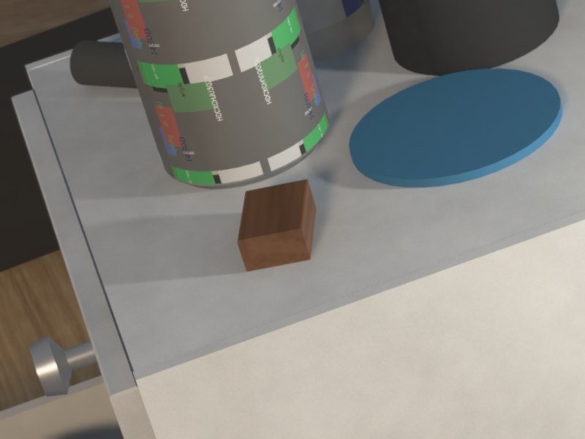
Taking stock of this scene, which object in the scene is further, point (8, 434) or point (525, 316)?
point (8, 434)

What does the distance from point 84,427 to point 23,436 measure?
3.2 cm

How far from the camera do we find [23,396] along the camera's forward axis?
143.4 centimetres

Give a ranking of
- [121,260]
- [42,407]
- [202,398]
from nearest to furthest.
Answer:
[202,398], [121,260], [42,407]

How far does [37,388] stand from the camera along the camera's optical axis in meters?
1.437

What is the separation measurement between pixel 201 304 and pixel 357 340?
0.065 meters

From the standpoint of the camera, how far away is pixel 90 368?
1442mm

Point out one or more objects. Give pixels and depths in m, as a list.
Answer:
- coaster (455, 128): 0.962 m

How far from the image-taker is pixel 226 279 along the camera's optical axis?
91.2 centimetres

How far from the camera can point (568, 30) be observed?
40.20 inches

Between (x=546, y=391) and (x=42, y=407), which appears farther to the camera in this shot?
(x=42, y=407)

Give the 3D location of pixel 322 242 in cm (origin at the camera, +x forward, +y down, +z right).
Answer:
(91.8, 0.9, 1.2)

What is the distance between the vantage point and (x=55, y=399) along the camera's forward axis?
120.3cm

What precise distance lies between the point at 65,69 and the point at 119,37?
3.3cm

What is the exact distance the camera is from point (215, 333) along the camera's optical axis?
0.880 m

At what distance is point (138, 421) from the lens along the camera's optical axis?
0.885 metres

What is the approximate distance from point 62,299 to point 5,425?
0.327 m

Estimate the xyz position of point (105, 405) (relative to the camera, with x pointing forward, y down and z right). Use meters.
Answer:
(1.211, 0.096, -0.097)
